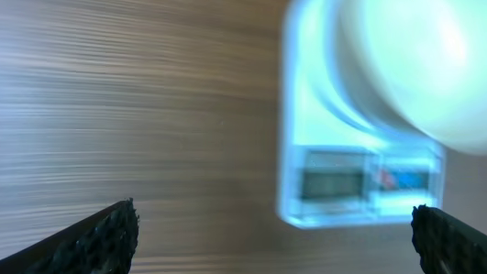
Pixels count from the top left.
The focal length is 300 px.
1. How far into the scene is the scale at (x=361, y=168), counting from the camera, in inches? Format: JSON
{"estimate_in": 9.7}
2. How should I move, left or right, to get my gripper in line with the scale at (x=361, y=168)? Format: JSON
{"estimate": "right"}
